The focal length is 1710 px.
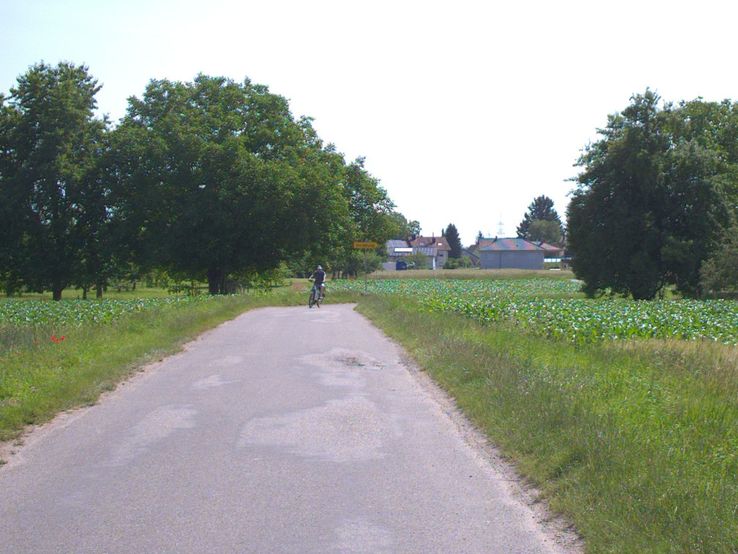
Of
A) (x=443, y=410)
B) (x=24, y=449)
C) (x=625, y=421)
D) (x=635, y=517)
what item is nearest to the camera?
(x=635, y=517)

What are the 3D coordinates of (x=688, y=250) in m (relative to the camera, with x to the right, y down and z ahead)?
(14.40, -1.21, 76.62)

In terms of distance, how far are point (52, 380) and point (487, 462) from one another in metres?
8.16

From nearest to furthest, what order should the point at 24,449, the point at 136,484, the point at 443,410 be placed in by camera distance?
the point at 136,484
the point at 24,449
the point at 443,410

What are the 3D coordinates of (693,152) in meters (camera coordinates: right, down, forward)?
(15.18, -5.78, 79.52)

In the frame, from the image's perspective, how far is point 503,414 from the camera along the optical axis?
14.9 m

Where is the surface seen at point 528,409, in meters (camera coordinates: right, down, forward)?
(1.33, 1.10, 14.20)

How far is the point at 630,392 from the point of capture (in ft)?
48.5

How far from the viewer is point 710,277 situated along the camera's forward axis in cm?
7949

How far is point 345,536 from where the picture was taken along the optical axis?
9.30 meters

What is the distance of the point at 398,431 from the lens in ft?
48.5

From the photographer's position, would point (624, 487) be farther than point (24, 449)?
No

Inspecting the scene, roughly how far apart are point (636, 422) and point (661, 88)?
2715 inches

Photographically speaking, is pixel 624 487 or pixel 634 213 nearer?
pixel 624 487

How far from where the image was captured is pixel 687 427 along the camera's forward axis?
12.2 meters

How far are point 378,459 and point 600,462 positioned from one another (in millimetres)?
2411

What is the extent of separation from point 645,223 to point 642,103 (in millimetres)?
5955

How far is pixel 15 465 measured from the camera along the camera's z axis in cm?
1299

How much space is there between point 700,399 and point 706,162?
66241 millimetres

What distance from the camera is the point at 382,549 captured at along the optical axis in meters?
8.96

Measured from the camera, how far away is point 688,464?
10.3m

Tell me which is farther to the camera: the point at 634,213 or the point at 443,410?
the point at 634,213

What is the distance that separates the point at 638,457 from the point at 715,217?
69.4 m
